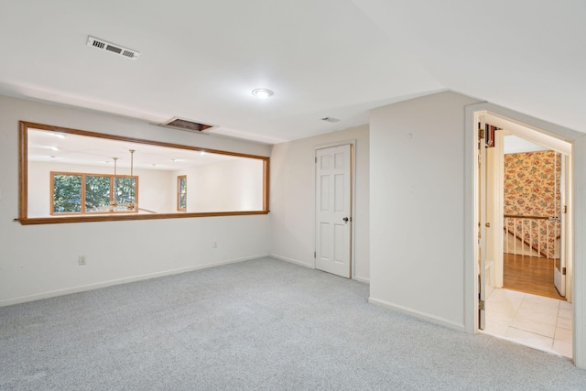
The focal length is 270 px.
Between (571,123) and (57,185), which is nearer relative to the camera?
(571,123)

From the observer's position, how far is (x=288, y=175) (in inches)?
206

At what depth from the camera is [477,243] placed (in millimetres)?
2559

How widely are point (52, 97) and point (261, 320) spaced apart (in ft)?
10.8

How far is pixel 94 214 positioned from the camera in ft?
12.9

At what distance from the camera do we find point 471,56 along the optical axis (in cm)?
142

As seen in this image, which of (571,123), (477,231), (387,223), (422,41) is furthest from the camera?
(387,223)

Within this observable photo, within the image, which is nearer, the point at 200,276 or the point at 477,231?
the point at 477,231

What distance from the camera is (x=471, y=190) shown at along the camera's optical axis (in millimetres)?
2508

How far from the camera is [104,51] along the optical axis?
6.56 feet

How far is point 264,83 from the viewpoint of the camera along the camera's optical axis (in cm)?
254

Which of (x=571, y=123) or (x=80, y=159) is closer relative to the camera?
(x=571, y=123)

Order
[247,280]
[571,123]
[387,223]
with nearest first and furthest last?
[571,123], [387,223], [247,280]

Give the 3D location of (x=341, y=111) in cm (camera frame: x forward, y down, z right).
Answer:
(335, -103, 60)

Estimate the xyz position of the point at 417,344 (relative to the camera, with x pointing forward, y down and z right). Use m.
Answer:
(2.32, 1.26, 1.05)

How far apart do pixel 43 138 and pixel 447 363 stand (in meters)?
6.74

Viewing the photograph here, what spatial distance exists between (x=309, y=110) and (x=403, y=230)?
175cm

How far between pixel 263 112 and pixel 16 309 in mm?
3491

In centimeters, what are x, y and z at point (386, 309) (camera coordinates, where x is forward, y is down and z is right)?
(304, 127, 104)

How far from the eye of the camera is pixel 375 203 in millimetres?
3188

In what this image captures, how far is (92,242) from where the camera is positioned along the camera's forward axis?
3.62m

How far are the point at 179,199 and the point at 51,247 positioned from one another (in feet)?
23.0

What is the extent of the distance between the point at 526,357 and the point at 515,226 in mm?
4881
